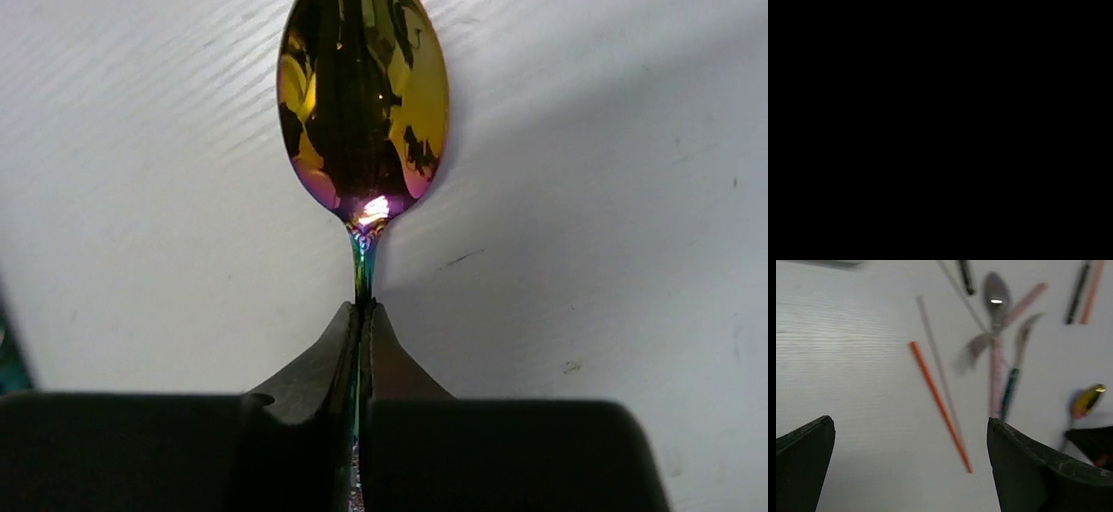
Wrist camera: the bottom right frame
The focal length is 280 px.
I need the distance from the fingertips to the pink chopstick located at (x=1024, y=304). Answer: 13.5 in
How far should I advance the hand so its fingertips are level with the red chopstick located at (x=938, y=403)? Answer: 5.0 in
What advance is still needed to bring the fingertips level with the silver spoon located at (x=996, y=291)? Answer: 10.7 in
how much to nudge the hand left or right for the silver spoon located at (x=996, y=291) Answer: Right: 4.4 in
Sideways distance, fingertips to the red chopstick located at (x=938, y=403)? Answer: Right: 1.1 in
